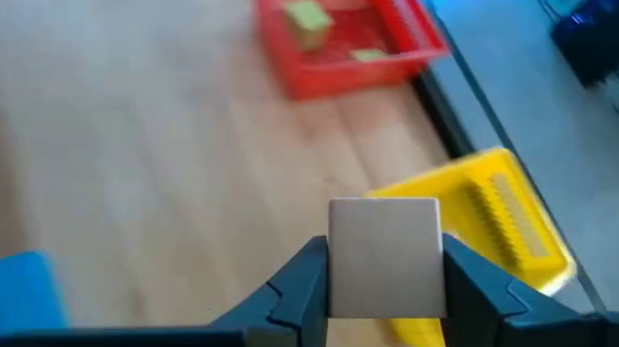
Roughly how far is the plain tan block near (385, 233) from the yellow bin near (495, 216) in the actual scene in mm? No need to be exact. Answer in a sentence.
As the crow flies, the plain tan block near (385, 233) to the yellow bin near (495, 216) is 262 mm.
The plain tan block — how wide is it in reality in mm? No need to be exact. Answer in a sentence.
The plain tan block measures 28 mm across.
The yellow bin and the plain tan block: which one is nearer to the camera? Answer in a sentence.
Between the plain tan block and the yellow bin, the nearer to the camera turns out to be the plain tan block.
